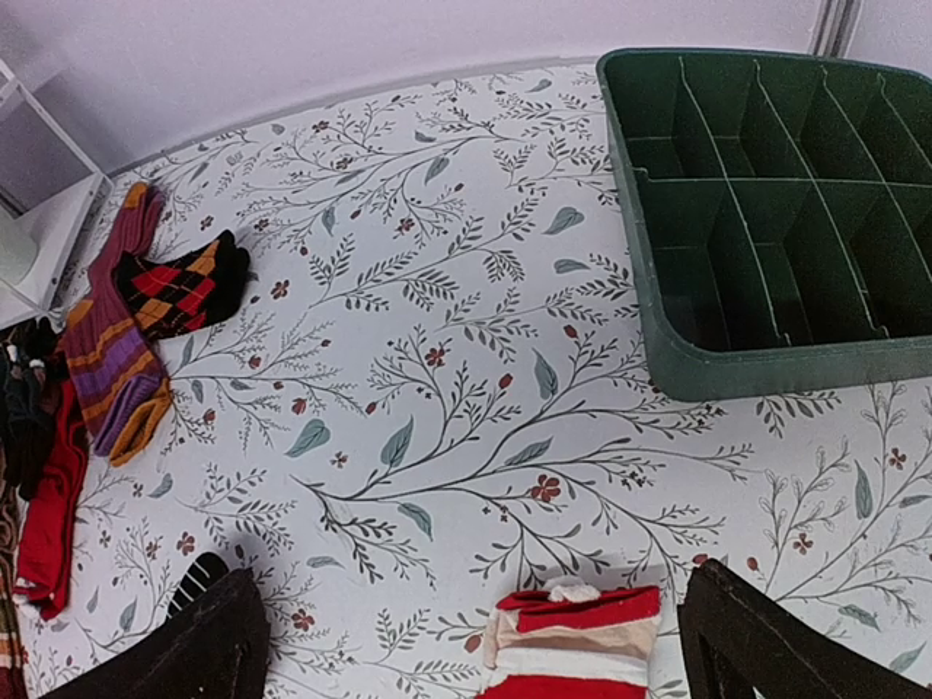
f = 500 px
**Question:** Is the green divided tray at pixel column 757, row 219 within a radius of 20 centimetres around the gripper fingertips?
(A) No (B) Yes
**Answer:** A

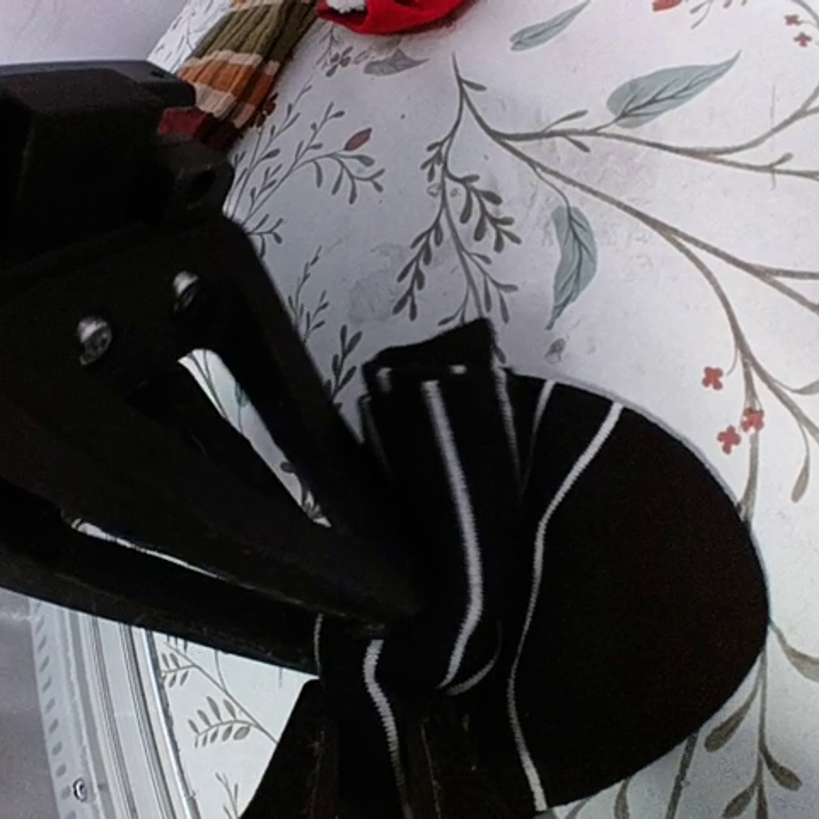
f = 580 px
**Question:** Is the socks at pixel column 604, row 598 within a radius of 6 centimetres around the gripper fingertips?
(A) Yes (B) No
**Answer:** A

